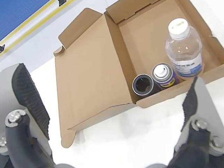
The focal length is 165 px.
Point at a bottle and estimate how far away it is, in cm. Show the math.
Location: (184, 50)
Edges: (167, 53), (201, 42)
Size in the image = √((201 - 167)² + (53 - 42)²) = 36 px
Real size ≈ 6.0 cm
Distance from the camera = focal length · real size / size in the image = 165 · 6.0 / 36 = 27.5 cm
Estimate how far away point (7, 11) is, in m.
2.37
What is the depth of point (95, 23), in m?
0.54
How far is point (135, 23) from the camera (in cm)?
52.7
